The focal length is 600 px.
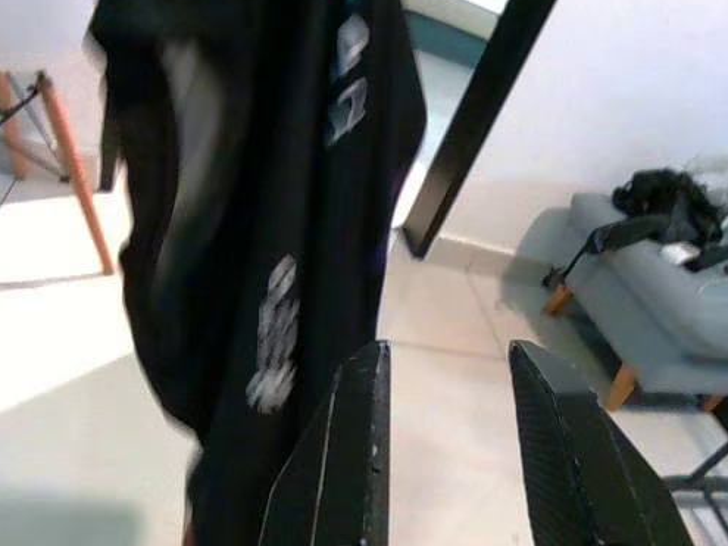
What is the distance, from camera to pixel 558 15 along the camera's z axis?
115.5 centimetres

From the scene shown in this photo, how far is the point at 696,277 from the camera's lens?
1160 mm

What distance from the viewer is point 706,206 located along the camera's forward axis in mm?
1255

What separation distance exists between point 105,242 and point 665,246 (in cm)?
111.5

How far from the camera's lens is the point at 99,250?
1.074 m

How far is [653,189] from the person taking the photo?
1294mm

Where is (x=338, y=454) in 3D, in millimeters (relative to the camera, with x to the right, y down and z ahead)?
(-3, 24, 77)

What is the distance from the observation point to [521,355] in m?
0.103

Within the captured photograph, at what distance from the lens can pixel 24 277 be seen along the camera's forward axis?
1.026 m

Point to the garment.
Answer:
[250, 153]

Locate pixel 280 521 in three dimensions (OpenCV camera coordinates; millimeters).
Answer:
(-10, 31, 73)

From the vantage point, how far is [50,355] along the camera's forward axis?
3.075ft

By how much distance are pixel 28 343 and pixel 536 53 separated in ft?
3.512
